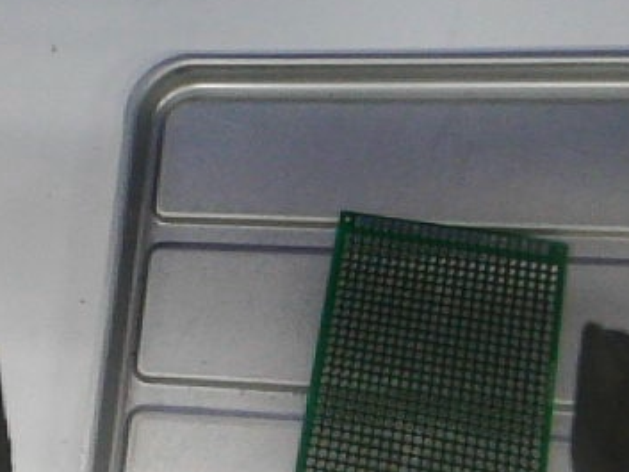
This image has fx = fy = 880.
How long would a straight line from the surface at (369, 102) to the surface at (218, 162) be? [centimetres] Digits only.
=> 4.7
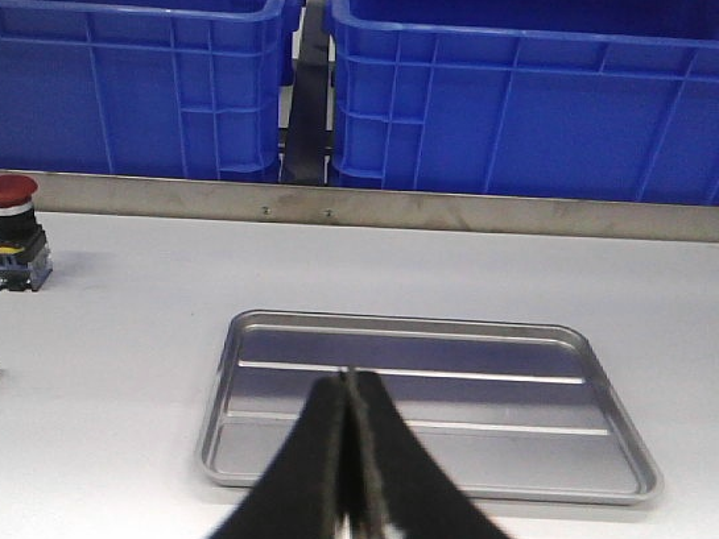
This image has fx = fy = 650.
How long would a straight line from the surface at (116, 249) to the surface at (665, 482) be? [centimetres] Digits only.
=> 41.5
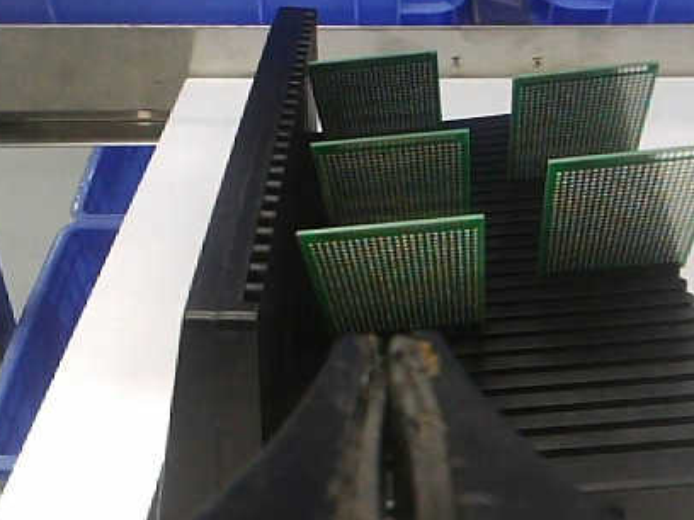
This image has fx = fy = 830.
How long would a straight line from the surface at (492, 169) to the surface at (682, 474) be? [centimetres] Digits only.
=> 19.5
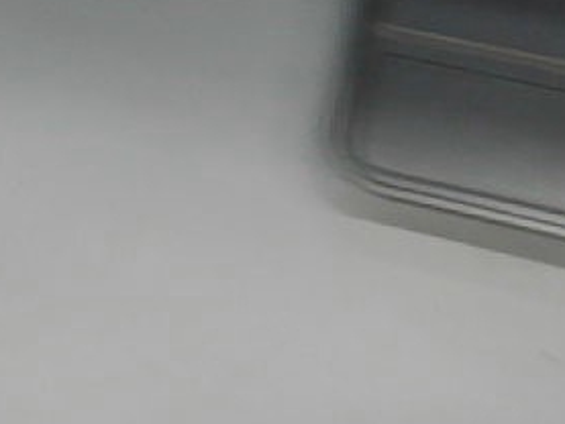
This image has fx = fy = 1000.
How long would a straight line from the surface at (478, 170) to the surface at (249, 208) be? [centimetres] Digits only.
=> 6.7
